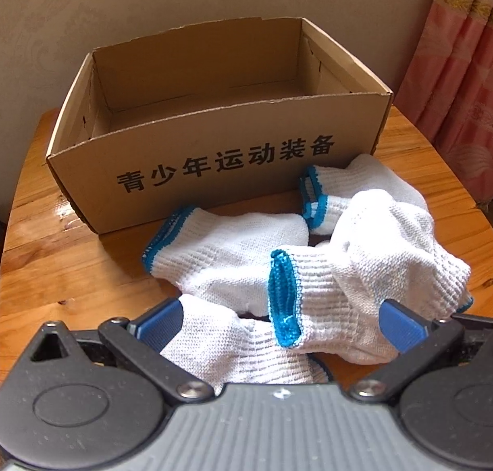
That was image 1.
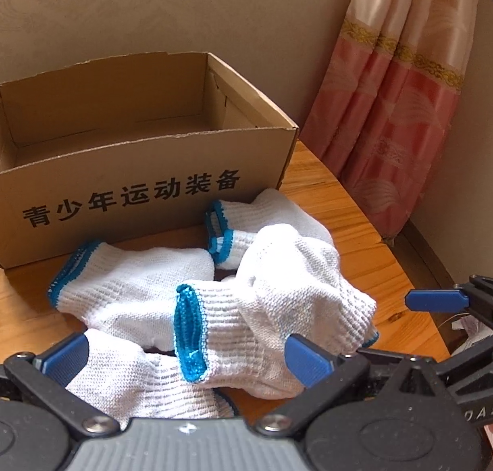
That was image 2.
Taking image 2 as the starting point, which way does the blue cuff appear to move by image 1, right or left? Right.
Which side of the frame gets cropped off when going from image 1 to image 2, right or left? Left.
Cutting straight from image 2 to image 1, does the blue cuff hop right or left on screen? Right.
